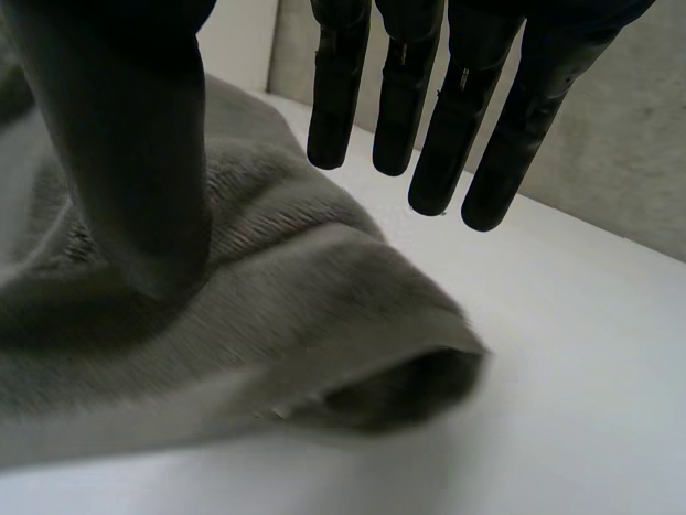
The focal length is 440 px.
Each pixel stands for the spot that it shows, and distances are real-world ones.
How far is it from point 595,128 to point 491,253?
0.824ft

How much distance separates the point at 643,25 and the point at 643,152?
14.7 cm

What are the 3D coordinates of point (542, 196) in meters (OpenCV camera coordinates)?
(0.287, -0.088, 0.627)

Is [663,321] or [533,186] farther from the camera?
[533,186]

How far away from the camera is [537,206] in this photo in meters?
0.610

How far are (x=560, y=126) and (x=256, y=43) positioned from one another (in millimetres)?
581

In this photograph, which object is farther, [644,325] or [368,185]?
[368,185]

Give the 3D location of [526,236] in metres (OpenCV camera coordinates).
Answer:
(0.221, -0.025, 0.524)

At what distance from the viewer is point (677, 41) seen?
1.618 ft

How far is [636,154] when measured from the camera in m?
0.545

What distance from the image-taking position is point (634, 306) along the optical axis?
0.436m

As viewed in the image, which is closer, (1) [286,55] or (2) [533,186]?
(2) [533,186]

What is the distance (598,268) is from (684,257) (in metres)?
0.146

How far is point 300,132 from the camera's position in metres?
0.705

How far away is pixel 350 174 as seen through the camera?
583mm

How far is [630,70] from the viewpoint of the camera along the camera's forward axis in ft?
1.729

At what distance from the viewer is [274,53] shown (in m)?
0.887
